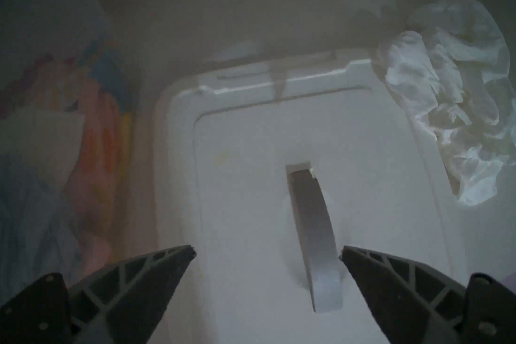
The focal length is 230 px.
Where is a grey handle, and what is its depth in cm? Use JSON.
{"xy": [314, 231], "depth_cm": 18.8}
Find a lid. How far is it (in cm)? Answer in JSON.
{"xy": [250, 150], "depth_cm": 23.4}
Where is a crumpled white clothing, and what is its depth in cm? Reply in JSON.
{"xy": [454, 124], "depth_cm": 21.1}
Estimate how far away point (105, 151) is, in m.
0.196
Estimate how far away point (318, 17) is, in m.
0.283
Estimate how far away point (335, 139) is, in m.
0.232
